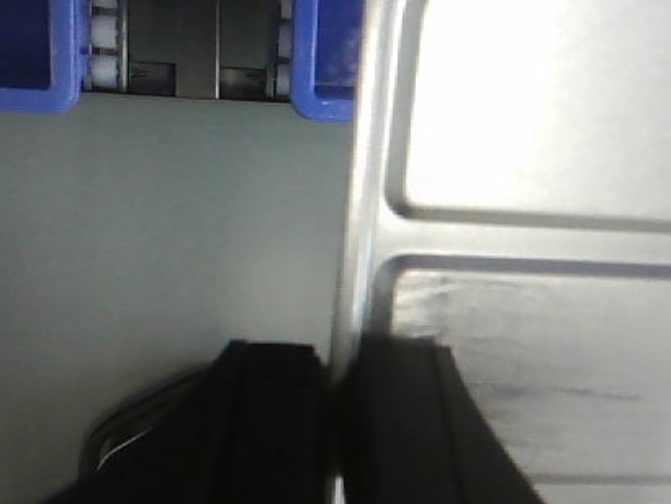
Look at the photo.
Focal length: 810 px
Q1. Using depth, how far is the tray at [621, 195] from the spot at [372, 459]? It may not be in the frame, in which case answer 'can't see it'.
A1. 71 mm

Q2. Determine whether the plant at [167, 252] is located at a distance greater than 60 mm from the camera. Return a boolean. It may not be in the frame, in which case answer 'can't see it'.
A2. can't see it

